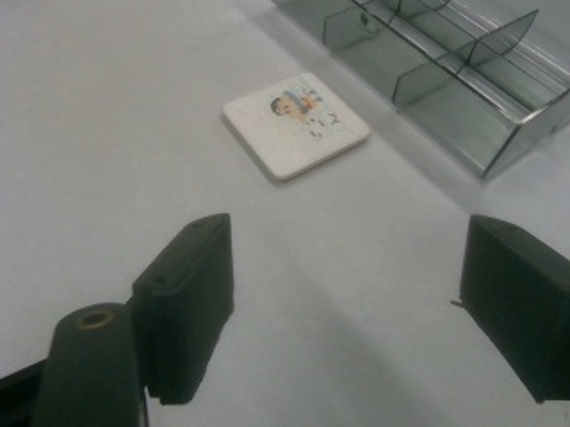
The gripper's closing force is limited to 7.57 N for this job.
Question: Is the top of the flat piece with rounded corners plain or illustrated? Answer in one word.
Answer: Illustrated

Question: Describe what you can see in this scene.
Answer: A small white tile with a colorful picture lies on a pale surface, near a clear plastic container with dividers at the upper right. Two dark gripper fingers reach in from the lower left and right, with nothing held between them.

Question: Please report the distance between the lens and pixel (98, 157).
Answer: 190 mm

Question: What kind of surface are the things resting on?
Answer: They are resting on a flat, plain, whitish surface.

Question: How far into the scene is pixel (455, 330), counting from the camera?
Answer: 149 mm

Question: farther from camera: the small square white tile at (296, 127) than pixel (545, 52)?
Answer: No

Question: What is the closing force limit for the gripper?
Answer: 7.57 N

